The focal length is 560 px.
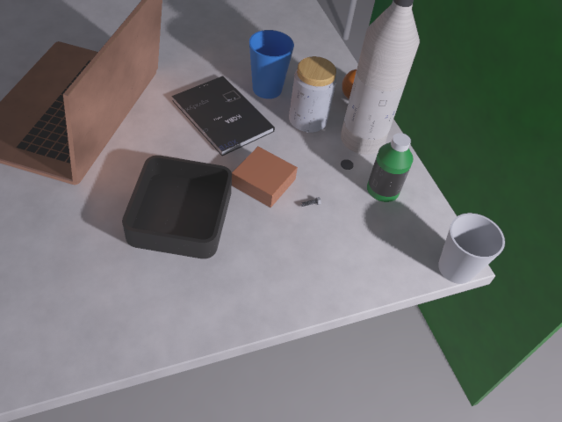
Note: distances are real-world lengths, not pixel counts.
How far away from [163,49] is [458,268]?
2.499 feet

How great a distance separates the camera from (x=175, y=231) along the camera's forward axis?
3.010ft

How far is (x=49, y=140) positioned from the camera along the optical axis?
100.1 cm

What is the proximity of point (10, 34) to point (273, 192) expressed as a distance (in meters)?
0.700

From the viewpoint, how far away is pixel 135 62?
101.0cm

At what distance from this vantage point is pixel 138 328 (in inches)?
31.97

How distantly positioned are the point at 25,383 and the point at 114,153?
42.7 centimetres

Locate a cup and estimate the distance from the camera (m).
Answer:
(474, 242), 0.912 m

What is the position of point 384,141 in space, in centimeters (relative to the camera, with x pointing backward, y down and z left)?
(-106.8, -13.1, -19.6)

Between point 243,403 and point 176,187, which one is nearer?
point 176,187

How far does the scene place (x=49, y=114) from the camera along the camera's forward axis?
3.411 feet

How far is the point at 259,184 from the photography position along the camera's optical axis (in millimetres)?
956

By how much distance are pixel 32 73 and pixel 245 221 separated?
539mm

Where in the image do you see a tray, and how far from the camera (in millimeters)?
(178, 207), 949 millimeters

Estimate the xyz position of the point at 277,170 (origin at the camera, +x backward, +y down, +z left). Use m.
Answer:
(-0.978, -0.070, 0.005)

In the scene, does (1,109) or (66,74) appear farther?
(66,74)

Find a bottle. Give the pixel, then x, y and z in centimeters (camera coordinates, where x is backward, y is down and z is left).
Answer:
[380, 78], at (-93.1, -21.9, -16.5)

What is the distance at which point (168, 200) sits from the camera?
956 millimetres

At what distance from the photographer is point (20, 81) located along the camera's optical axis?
1087 mm
